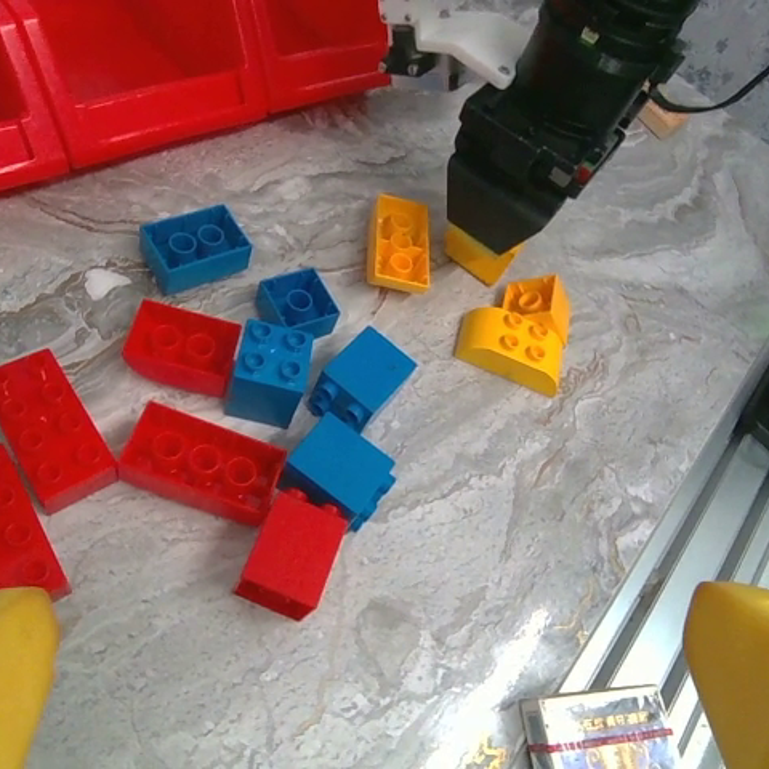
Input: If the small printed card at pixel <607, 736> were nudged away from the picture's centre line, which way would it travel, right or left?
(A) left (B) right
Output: B
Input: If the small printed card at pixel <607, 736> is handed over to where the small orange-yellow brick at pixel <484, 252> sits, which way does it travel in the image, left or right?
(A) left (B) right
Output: A
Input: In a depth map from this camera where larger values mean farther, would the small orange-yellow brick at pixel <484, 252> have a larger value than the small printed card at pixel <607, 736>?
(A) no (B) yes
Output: B
